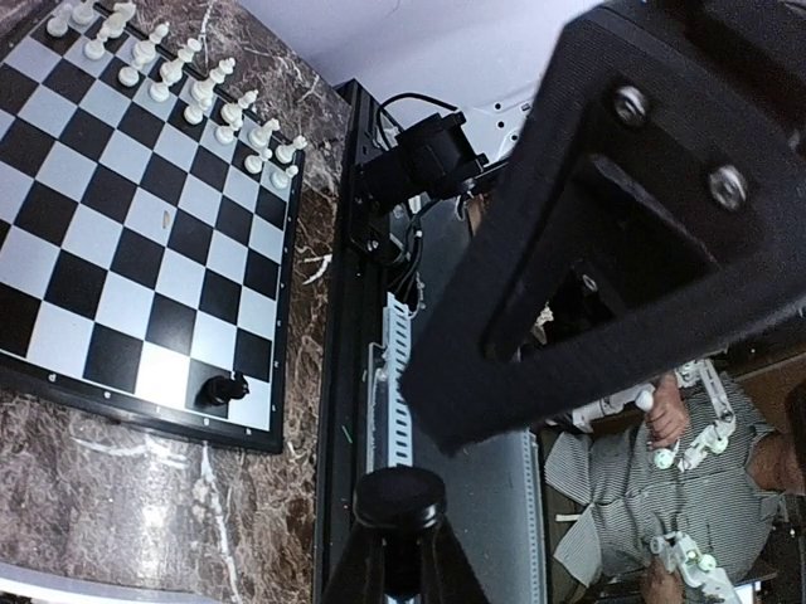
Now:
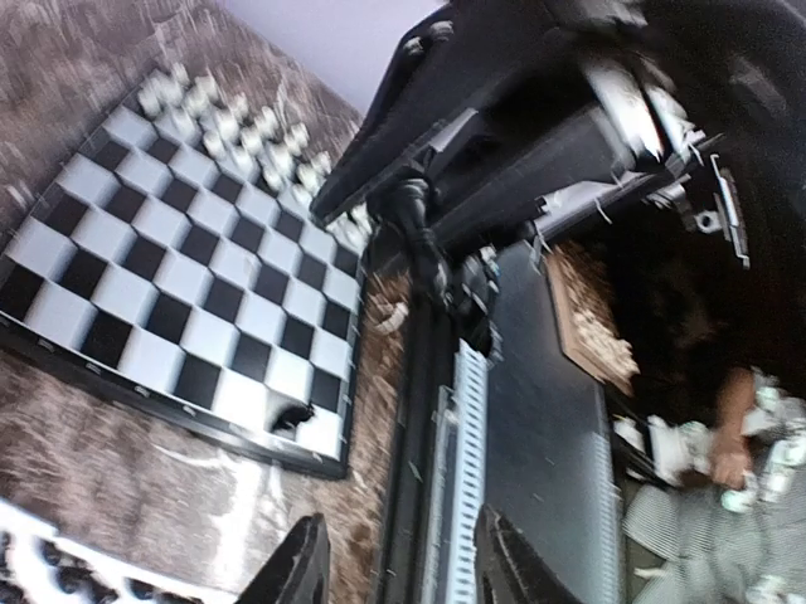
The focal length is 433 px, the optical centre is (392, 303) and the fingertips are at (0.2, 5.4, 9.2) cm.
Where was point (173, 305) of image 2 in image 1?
[85, 271]
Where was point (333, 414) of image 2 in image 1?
[263, 383]
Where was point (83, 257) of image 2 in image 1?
out of view
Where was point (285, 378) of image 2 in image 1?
[211, 346]
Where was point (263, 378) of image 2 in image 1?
[188, 348]
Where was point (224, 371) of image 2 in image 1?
[146, 345]
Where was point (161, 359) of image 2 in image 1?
[75, 337]
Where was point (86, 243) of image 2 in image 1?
out of view
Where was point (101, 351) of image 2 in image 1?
[6, 336]
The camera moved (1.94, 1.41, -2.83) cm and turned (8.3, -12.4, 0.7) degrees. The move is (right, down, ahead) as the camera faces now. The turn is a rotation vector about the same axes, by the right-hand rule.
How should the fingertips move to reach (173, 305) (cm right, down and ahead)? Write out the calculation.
Same point in image 1: (85, 271)
Lens distortion: too large to triangulate
Depth ≈ 25.5 cm
Right of the camera ≈ -14.1 cm
Down from the camera ≈ 0.1 cm
Offset = (right, down, depth) − fingertips = (-14.1, 0.1, 25.5) − (0.2, 5.4, 9.2) = (-14.3, -5.3, 16.3) cm
Would closing now pinch that exact spot? no
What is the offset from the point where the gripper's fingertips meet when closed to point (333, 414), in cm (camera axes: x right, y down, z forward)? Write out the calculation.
Same point in image 1: (263, 383)
Lens distortion: small
Without the rotation = (263, 383) rotated by (-8.3, 12.4, -0.7) degrees = (359, 447)
Shift in y = 447 − 414 = 33 px
Pixels from centre = 447 − 303 = 144 px
Depth = (focal length × move down − pixels from centre × move ahead) / shift = (433 × 1.41 − 144 × (-2.83)) / 33 = (610.53 − (-407.52)) / 33 = 1018.05 / 33 = 30.8 cm
Right of the camera ≈ -4.4 cm
Down from the camera ≈ 8.1 cm
Offset = (right, down, depth) − fingertips = (-4.4, 8.1, 30.8) − (0.2, 5.4, 9.2) = (-4.6, 2.7, 21.6) cm
Would closing now pinch that exact spot? no
